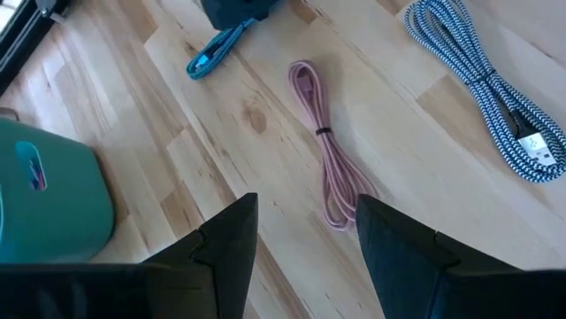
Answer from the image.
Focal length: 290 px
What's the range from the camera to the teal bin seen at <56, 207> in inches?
11.3
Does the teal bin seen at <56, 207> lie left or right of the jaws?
left
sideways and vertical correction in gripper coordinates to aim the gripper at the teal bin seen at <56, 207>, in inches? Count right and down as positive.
-9.5, 3.4
